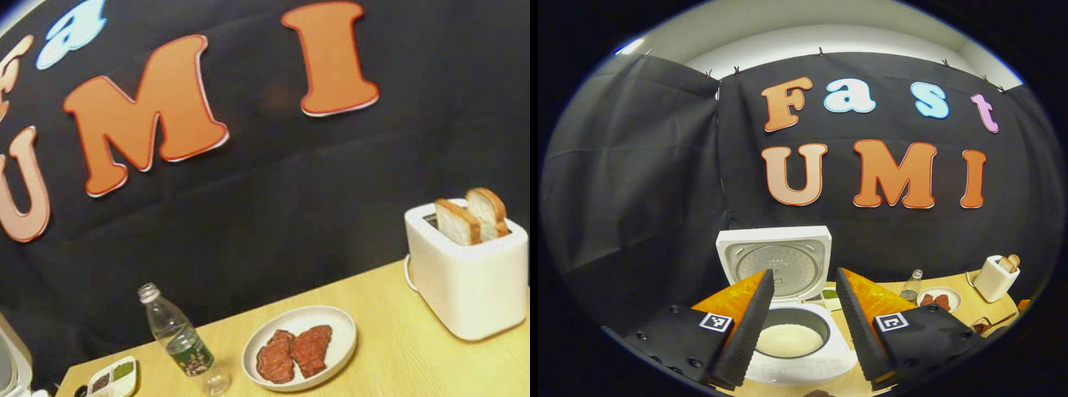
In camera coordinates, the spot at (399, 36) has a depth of sixty-three centimetres.
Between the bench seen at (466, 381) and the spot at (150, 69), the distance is eighty-three centimetres.
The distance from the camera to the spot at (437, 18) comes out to sixty-one centimetres.
